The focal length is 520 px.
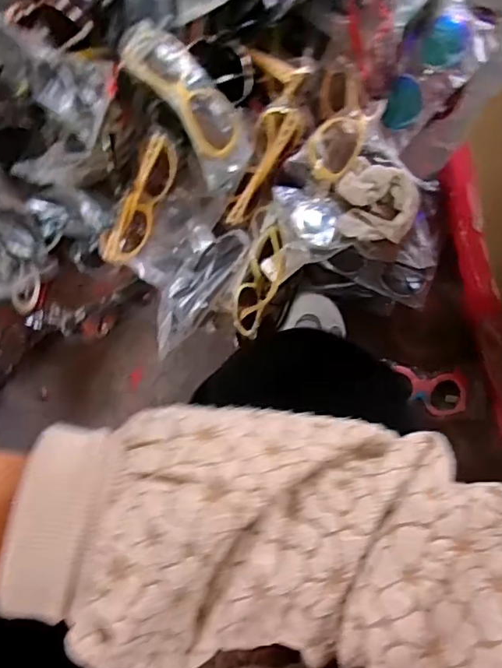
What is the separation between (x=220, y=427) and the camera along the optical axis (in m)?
0.199

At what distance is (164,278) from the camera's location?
66.2cm

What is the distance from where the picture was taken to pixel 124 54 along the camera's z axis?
0.605 m

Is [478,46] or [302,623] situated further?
[478,46]

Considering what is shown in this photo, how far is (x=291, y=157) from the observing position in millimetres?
631

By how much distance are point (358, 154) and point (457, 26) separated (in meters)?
0.191

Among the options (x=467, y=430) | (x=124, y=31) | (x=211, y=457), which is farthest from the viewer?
(x=467, y=430)

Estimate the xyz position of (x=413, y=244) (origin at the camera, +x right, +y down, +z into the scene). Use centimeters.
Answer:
(20.7, -10.8, 66.1)

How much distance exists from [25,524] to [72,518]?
15 mm

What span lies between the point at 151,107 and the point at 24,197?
18.1cm

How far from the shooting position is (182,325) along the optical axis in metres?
0.611

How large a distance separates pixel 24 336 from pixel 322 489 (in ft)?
1.920

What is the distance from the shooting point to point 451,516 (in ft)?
0.576

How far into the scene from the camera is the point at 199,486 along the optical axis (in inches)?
6.75

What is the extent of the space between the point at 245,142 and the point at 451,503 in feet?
1.804

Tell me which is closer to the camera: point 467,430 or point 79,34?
point 79,34

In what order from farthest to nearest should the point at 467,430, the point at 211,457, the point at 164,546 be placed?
the point at 467,430 > the point at 211,457 > the point at 164,546

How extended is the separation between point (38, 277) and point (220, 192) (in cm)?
24.2

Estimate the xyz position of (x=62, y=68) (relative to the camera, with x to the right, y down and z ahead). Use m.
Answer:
(-0.197, -0.276, 0.621)

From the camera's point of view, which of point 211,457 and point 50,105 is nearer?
point 211,457

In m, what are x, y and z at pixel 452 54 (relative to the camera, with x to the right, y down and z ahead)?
(0.243, -0.327, 0.654)

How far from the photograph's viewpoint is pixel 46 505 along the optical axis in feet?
0.572

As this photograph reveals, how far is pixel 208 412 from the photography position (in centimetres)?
21.0
